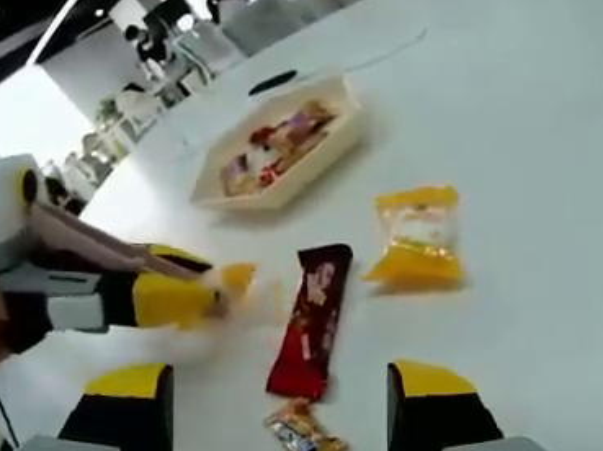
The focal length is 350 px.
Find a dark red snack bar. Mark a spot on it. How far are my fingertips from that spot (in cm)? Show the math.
Where the fingertips would meet: at (309, 346), depth ≈ 12.8 cm
Dark red snack bar: at (301, 365), depth ≈ 16.4 cm
Ahead = object depth − fingertip depth = 16.4 − 12.8 = 3.6 cm
Right of the fingertips ≈ -0.1 cm
Down from the fingertips ≈ 2.7 cm
Distance = √(ahead² + right² + down²) = √(3.6² + (-0.1)² + 2.7²) = 4.5 cm
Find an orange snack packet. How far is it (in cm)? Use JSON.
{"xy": [417, 218], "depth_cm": 18.2}
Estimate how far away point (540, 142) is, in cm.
18.0
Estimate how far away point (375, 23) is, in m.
0.590
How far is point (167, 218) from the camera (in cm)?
44.2
